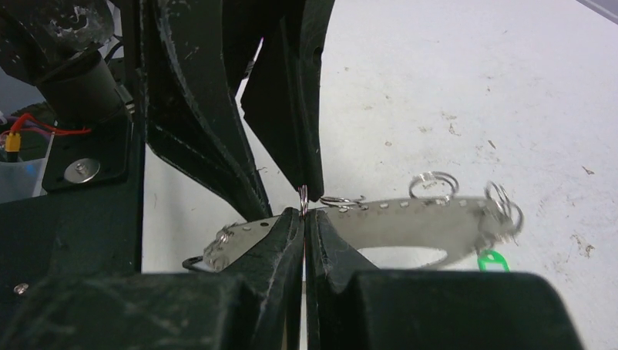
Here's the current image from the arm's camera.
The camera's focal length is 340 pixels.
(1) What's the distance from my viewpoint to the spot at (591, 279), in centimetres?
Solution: Its depth is about 25.5cm.
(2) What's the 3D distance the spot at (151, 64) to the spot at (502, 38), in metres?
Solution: The distance is about 0.518m.
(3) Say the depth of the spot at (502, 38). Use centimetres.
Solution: I'd estimate 48.3cm.
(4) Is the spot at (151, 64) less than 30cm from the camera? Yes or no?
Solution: Yes
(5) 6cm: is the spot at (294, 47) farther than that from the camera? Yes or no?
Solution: Yes
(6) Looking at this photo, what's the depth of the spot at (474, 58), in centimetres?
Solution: Maybe 44.8cm.
